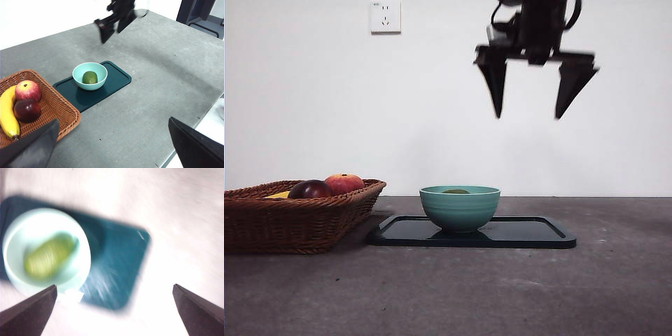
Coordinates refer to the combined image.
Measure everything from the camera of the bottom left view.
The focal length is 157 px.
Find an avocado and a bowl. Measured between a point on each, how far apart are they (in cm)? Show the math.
Avocado: at (49, 257), depth ~ 22.8 cm
Bowl: at (13, 243), depth ~ 22.1 cm
Difference in the image plane ~ 5.1 cm
Depth difference = 22.8 - 22.1 = 0.7 cm
Total distance = sqrt(difference in the image plane**2 + depth difference**2) = sqrt(5.1**2 + 0.7**2) = 5.1 cm
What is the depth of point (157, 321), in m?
0.29
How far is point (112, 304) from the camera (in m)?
0.28
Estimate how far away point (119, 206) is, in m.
0.27
